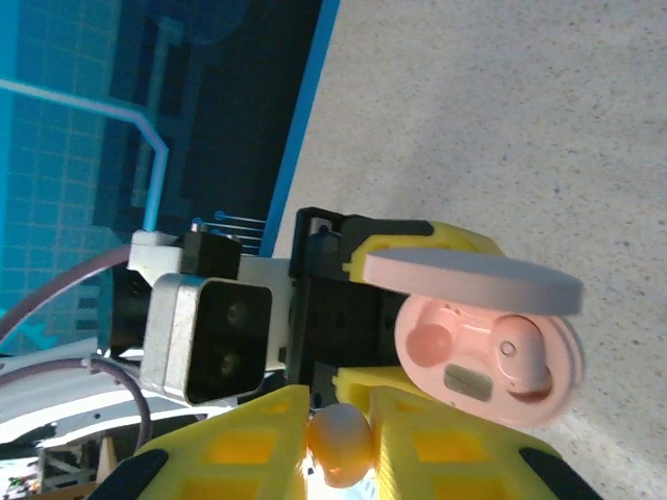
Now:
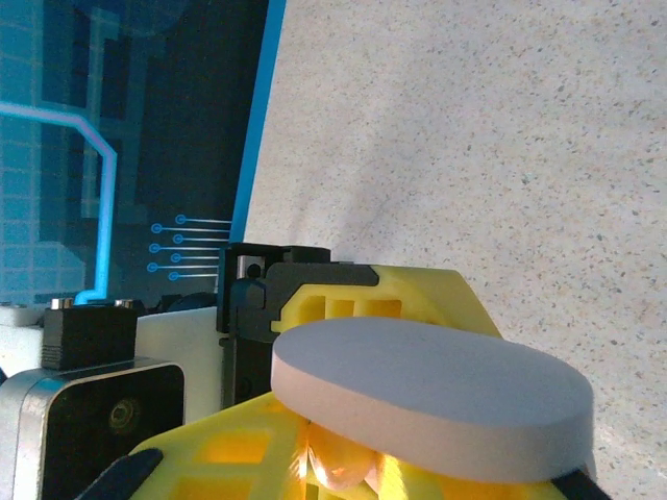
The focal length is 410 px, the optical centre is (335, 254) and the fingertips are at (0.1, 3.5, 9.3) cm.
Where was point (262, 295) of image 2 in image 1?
[336, 243]
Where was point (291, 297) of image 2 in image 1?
[360, 245]
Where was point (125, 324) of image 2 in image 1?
[235, 253]
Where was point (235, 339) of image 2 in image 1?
[309, 277]
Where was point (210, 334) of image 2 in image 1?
[284, 278]
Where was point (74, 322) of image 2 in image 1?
[207, 241]
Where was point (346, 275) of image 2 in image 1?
[407, 228]
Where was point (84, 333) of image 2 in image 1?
[212, 252]
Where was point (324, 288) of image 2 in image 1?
[389, 237]
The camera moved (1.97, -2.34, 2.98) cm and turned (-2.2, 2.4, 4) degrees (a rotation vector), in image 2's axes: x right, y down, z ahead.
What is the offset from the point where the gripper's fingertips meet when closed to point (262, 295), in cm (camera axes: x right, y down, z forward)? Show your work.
In image 1: (336, 243)
Lens distortion: small
Without the rotation = (336, 243) rotated by (2.2, -2.4, -4) degrees = (317, 228)
Disparity in y = 228 - 295 = -67 px
Pixels from centre = 228 - 254 = -26 px
Depth = (focal length · move down - pixels from centre · move ahead) / disparity = (410 · (-2.34) - (-26) · 2.98) / (-67) = (-959.4 - (-77.48)) / (-67) = -881.92 / (-67) = 13.2 cm
Right of the camera = (x - centre x) · depth / focal length = (262 - 335) · 13.2 / 410 = -2.4 cm
Down from the camera = (y - centre y) · depth / focal length = (295 - 254) · 13.2 / 410 = 1.3 cm
From the fingertips = (right, down, depth) - fingertips = (-2.4, 1.3, 13.2) - (0.1, 3.5, 9.3) = (-2.5, -2.2, 3.9) cm
Between the fingers? no
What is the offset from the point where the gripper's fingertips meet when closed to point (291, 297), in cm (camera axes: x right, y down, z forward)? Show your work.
In image 1: (360, 245)
Lens distortion: small
Without the rotation = (360, 245) rotated by (2.2, -2.4, -4) degrees = (342, 228)
Disparity in y = 228 - 297 = -69 px
Pixels from centre = 228 - 254 = -26 px
Depth = (focal length · move down - pixels from centre · move ahead) / disparity = (410 · (-2.34) - (-26) · 2.98) / (-69) = (-959.4 - (-77.48)) / (-69) = -881.92 / (-69) = 12.8 cm
Right of the camera = (x - centre x) · depth / focal length = (291 - 335) · 12.8 / 410 = -1.4 cm
Down from the camera = (y - centre y) · depth / focal length = (297 - 254) · 12.8 / 410 = 1.3 cm
From the fingertips = (right, down, depth) - fingertips = (-1.4, 1.3, 12.8) - (0.1, 3.5, 9.3) = (-1.5, -2.2, 3.5) cm
Between the fingers? no
